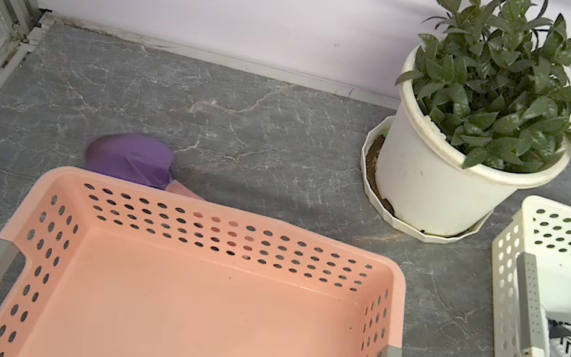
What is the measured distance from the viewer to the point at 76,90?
48.5cm

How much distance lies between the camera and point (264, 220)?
34.0cm

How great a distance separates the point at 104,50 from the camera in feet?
1.710

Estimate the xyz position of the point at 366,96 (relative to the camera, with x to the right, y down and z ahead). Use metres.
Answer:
(0.114, -0.106, 0.547)

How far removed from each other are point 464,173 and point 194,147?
0.942 feet

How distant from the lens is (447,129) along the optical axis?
0.341 metres

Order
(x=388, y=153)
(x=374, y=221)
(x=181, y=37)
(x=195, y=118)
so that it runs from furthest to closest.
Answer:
1. (x=181, y=37)
2. (x=195, y=118)
3. (x=374, y=221)
4. (x=388, y=153)

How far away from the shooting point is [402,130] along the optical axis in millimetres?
376

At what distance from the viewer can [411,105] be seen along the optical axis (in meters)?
0.340

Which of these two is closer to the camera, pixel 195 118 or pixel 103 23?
pixel 195 118

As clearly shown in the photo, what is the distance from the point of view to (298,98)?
1.725ft

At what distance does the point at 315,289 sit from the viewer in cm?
38.9

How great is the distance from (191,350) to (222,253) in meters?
0.081

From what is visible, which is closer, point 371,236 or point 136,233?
point 136,233

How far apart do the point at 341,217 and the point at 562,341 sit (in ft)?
0.768

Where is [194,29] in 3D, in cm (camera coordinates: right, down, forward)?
(-11.5, -18.2, 54.4)

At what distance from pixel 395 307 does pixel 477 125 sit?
156mm
